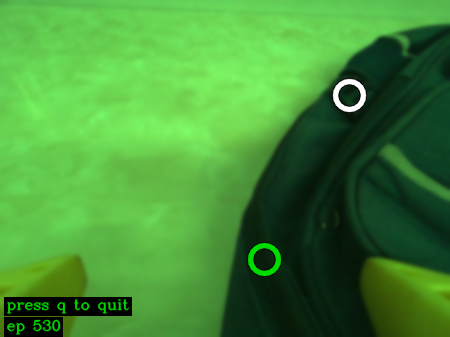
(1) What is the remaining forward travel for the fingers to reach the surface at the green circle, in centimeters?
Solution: 1.1 centimetres.
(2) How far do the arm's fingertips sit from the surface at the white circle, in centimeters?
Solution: 15.9 centimetres.
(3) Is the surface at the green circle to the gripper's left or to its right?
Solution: Right.
